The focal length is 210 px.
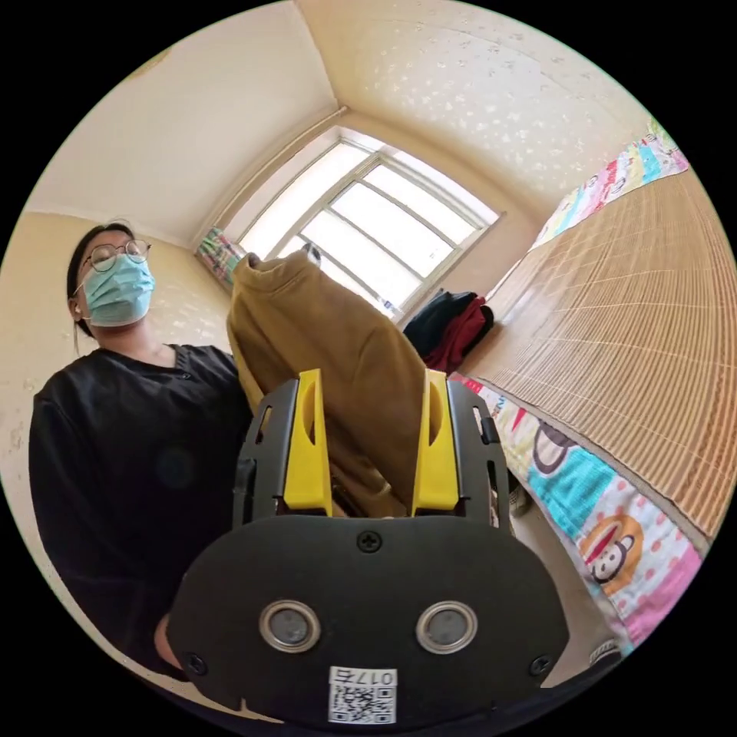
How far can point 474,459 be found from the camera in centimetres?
6.9

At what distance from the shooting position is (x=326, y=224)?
177.9 cm

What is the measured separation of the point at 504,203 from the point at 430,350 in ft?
5.693

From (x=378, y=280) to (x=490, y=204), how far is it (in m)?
1.251

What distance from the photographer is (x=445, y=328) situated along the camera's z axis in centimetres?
79.6

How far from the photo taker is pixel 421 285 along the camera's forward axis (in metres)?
1.710

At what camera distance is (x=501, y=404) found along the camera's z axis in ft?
1.321

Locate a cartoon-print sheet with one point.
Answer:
(606, 507)

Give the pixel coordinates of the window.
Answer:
(368, 223)

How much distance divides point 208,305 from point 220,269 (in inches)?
22.04

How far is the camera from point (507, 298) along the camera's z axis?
2.660 ft

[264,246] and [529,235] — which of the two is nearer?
[529,235]

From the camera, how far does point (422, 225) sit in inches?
64.32

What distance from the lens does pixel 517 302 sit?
0.678 meters

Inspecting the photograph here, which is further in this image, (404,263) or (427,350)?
(404,263)

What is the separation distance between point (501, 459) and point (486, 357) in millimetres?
651

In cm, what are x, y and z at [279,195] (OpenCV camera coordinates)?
(-99.9, -201.0, 177.5)

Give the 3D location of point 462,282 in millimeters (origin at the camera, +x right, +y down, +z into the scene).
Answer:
(759, -758, 1556)

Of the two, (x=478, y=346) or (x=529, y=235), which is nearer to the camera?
(x=478, y=346)

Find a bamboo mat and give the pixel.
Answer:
(637,322)
